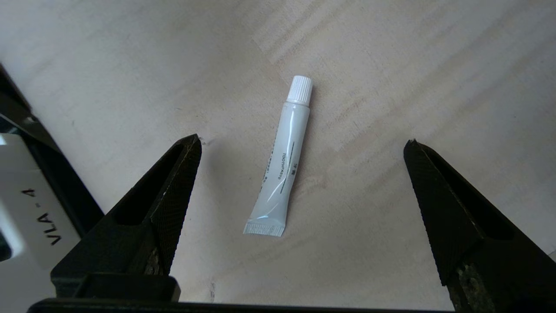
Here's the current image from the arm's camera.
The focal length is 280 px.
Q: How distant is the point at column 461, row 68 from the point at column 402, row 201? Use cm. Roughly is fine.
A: 6 centimetres
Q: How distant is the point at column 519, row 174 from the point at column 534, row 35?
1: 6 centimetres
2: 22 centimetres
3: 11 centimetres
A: 1
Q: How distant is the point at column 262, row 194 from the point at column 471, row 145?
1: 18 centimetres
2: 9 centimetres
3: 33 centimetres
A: 2
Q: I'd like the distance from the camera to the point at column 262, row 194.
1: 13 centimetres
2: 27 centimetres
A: 1
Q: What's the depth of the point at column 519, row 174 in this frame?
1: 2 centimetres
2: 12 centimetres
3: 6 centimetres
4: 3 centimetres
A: 2
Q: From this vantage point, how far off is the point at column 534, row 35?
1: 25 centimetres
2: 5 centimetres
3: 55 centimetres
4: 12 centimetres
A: 4
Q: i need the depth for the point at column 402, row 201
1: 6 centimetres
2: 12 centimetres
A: 2
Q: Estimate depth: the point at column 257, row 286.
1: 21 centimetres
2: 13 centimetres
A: 2
